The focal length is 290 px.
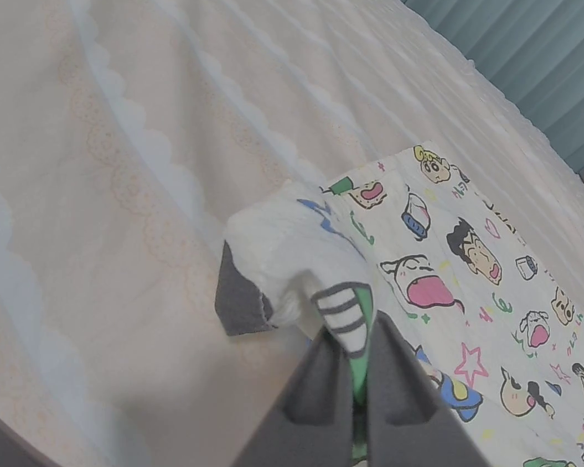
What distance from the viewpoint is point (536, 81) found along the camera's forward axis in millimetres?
872

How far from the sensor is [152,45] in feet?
0.541

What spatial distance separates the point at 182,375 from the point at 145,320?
2.2 centimetres

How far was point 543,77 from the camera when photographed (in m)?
0.842

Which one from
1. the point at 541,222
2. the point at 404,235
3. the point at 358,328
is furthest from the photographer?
the point at 541,222

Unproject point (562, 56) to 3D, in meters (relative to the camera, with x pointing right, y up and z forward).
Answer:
(1.174, 0.731, 0.735)

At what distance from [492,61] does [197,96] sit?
1.410 meters

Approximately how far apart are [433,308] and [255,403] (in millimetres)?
109

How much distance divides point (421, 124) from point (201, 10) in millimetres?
260

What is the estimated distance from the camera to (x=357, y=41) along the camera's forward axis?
0.336m

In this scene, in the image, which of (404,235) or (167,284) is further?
(404,235)

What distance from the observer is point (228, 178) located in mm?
147

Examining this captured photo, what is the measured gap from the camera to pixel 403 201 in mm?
191

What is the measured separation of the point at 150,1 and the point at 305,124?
0.568ft

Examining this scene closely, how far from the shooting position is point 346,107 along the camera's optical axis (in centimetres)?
22.8

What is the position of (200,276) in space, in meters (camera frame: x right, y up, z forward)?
(-0.036, -0.017, 0.116)

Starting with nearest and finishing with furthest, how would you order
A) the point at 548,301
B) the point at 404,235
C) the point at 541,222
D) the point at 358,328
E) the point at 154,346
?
the point at 358,328 → the point at 154,346 → the point at 404,235 → the point at 548,301 → the point at 541,222

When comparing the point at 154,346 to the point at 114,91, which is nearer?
the point at 154,346

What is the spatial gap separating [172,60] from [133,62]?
26 mm

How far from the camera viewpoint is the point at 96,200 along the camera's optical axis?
11.3 centimetres

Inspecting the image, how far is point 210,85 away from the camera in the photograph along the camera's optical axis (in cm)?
17.3

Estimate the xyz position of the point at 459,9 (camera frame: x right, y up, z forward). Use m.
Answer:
(0.721, 0.982, 0.873)

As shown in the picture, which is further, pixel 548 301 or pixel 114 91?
pixel 548 301
